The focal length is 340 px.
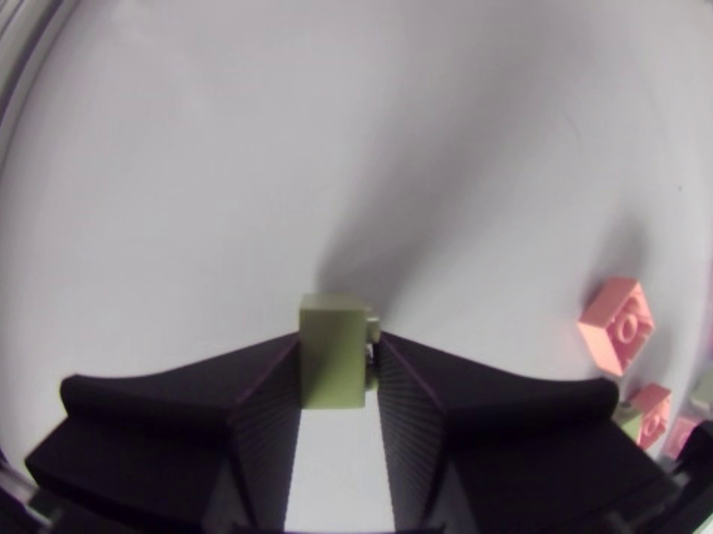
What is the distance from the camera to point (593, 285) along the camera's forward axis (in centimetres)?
13.6

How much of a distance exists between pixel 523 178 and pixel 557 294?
2.14 inches

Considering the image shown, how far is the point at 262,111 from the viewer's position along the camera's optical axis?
0.407ft

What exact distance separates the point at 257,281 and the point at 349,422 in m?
0.069

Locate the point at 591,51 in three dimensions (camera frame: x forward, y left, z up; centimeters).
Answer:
(13.4, -14.3, 12.6)

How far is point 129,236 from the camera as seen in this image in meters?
0.122

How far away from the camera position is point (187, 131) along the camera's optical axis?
4.81 inches

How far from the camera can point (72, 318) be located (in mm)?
120

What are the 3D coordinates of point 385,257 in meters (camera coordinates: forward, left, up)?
(0.129, -0.011, 0.004)

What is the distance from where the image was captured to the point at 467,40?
129 mm

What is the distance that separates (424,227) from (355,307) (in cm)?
4.9

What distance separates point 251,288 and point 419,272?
65mm

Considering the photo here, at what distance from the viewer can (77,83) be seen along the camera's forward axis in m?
0.116

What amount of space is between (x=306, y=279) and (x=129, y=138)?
105 mm

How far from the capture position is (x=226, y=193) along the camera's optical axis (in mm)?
124

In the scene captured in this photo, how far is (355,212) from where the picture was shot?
127 mm

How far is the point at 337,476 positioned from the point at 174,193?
0.464ft

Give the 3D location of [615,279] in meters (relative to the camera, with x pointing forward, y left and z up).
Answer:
(0.129, -0.127, -0.008)
